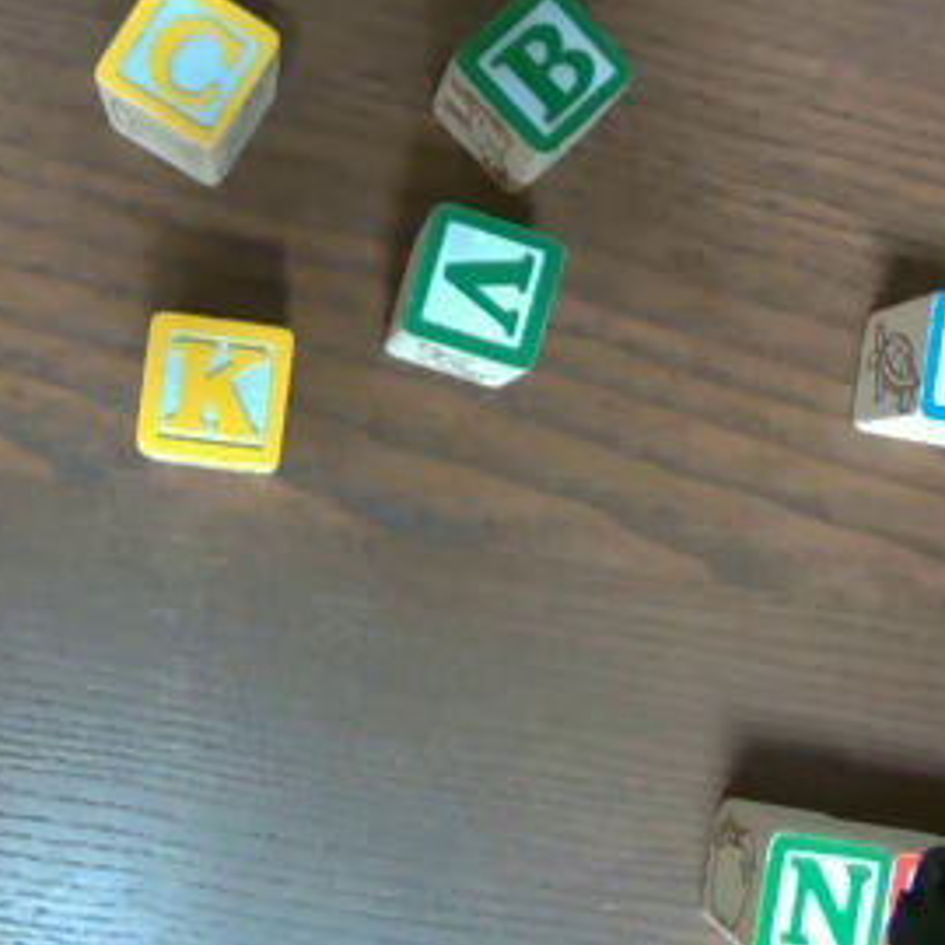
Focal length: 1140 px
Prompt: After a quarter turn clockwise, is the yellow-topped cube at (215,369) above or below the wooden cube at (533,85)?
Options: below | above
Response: above

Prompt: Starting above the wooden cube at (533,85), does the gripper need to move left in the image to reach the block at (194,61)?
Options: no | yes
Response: yes

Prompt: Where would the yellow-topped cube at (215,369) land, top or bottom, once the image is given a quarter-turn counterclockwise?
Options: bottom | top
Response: bottom

